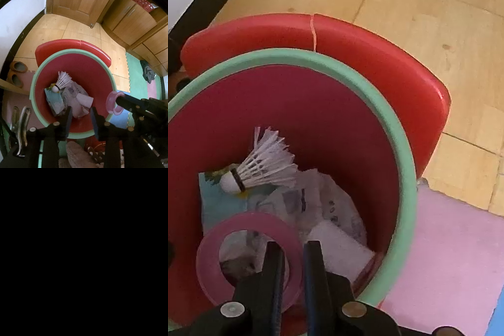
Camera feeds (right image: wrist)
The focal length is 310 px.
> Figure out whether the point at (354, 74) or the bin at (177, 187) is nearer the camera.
the point at (354, 74)
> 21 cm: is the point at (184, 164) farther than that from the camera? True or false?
true
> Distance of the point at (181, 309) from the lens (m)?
0.204 m
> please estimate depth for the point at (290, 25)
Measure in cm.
25.1 cm
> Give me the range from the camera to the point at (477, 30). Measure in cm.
80.4 cm
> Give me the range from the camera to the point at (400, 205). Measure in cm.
19.5 cm
